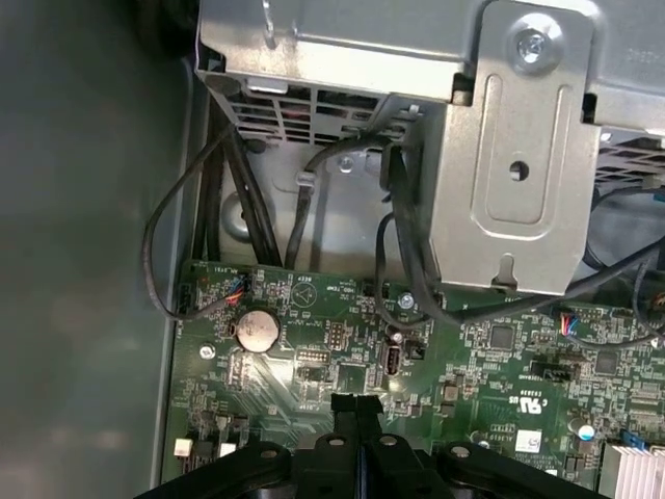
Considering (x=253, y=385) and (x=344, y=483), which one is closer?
(x=344, y=483)

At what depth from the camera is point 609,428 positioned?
21.7cm

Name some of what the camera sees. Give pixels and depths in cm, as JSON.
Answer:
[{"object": "motherboard", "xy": [313, 355], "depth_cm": 20.6}]

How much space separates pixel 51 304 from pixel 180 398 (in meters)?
0.12

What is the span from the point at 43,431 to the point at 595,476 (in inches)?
10.04

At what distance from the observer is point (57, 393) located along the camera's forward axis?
0.11m

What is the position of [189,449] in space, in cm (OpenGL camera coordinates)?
(-6.6, -9.1, -19.0)

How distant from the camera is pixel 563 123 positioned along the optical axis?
122mm

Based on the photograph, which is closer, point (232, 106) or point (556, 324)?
point (232, 106)

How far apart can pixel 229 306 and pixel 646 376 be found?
0.22 meters

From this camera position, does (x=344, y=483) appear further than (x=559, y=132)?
No

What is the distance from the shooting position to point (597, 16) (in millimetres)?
121

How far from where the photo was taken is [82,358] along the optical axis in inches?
4.70

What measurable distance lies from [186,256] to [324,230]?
71 millimetres

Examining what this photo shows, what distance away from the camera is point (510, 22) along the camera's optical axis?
0.393 ft

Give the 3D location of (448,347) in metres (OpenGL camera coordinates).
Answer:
(0.059, -0.048, -0.210)

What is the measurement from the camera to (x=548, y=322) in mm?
212

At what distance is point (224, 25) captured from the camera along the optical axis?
0.12 meters
